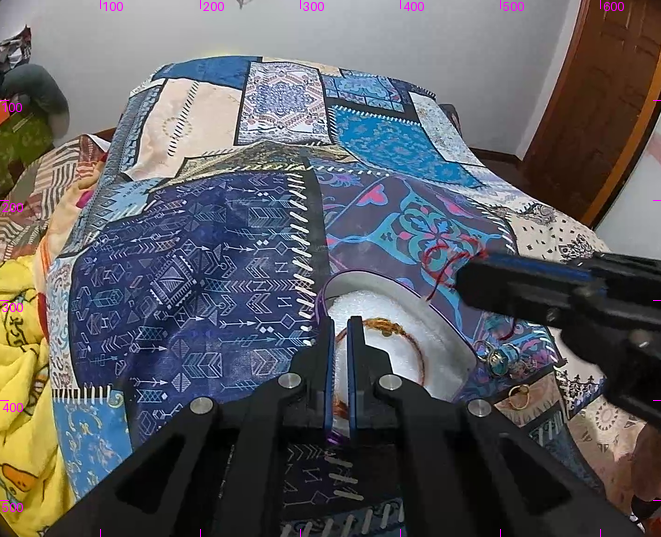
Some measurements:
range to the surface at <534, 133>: 155.7cm
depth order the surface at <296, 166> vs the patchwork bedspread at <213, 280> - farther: the surface at <296, 166>
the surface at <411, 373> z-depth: 14.7cm
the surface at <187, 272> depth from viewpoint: 16.8cm
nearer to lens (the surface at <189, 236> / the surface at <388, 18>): the surface at <189, 236>
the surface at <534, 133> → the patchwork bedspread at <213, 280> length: 234.4cm
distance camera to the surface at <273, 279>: 19.2cm
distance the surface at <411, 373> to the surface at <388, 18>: 150.5cm
